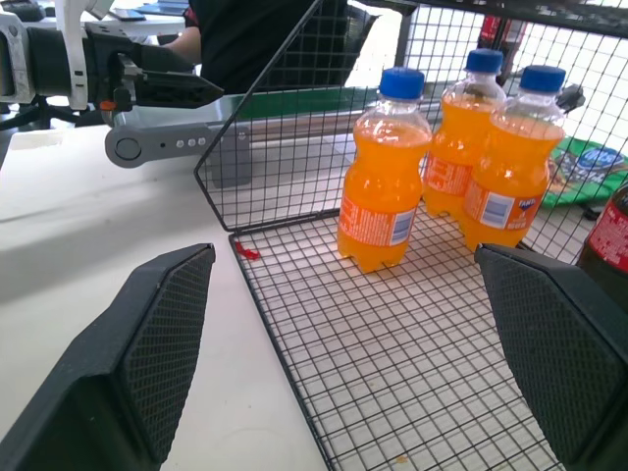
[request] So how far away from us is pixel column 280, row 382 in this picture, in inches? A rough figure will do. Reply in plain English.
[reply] I'd say 10 in.
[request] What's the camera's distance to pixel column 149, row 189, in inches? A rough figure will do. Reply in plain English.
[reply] It's 17 in away.
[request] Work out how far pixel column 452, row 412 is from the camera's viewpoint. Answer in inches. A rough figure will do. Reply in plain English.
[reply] Looks like 9 in.
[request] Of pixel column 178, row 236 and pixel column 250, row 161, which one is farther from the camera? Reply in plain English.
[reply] It would be pixel column 250, row 161.
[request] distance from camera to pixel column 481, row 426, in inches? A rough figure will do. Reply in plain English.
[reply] Its depth is about 9 in.
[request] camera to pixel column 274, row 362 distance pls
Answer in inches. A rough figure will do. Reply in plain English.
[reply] Estimated at 10 in.
